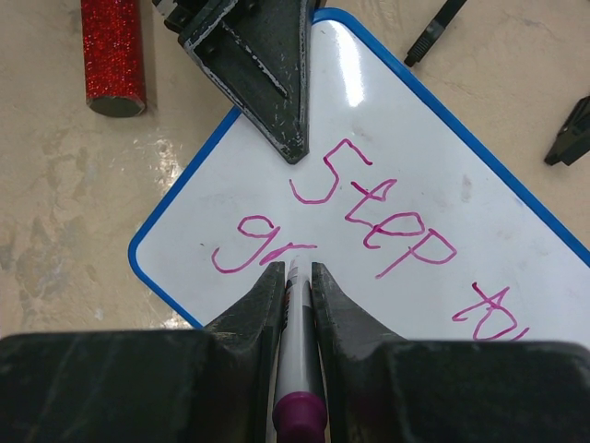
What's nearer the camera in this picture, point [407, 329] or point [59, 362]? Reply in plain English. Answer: Of point [59, 362] and point [407, 329], the one nearer the lens is point [59, 362].
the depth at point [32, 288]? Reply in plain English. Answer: The depth of point [32, 288] is 269 mm.
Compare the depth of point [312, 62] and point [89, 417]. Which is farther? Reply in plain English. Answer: For point [312, 62] versus point [89, 417], the deeper object is point [312, 62].
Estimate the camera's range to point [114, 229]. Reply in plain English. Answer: Point [114, 229] has a depth from the camera of 279 mm.
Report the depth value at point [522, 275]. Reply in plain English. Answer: Measured from the camera, point [522, 275] is 205 mm away.
